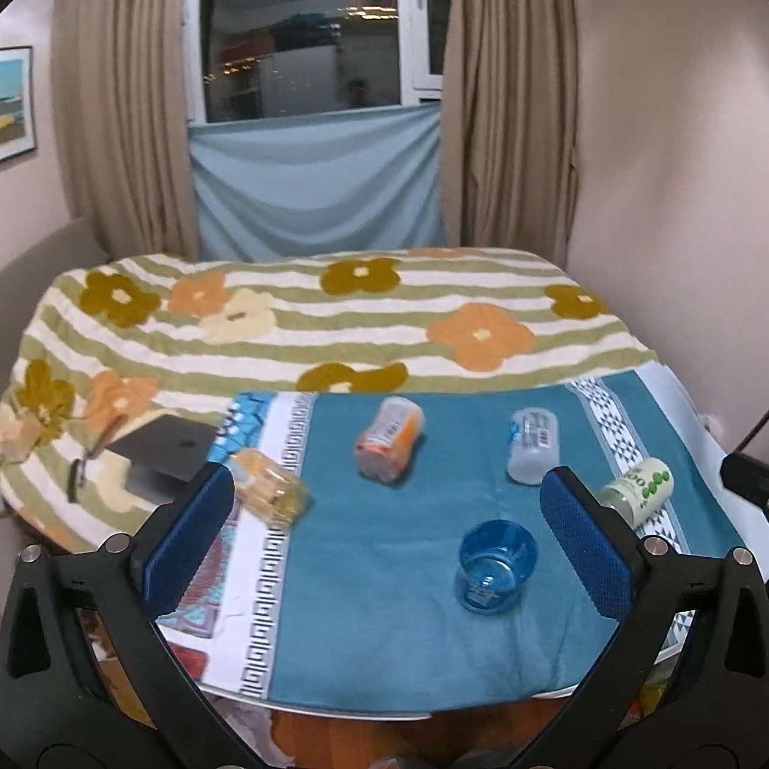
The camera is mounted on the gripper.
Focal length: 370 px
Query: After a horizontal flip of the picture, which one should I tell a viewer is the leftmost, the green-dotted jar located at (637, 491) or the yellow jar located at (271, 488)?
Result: the green-dotted jar
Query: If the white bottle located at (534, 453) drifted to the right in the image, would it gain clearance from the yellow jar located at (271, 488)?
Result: yes
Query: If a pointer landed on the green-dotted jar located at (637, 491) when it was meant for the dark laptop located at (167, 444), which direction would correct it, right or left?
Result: left
